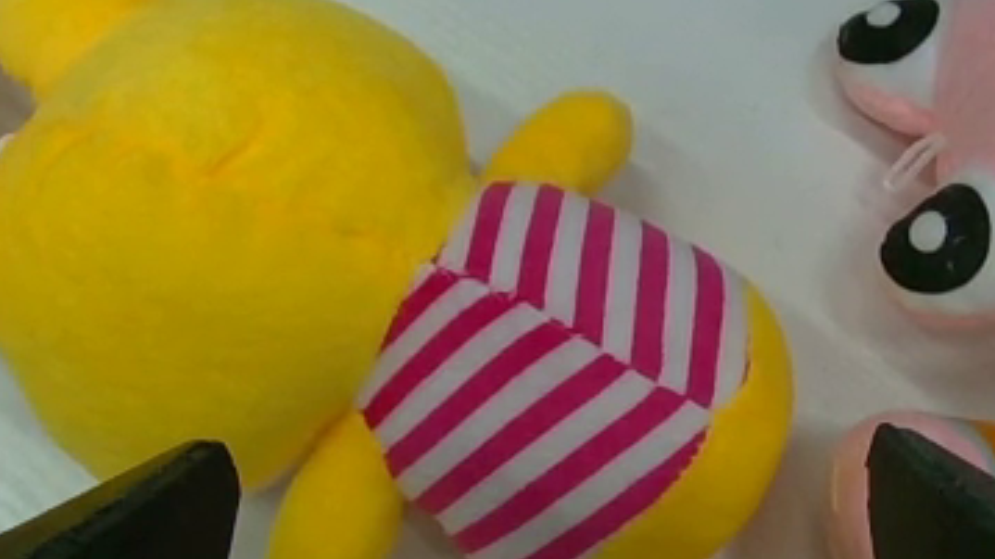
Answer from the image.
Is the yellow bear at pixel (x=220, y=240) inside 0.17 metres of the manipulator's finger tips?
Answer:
yes
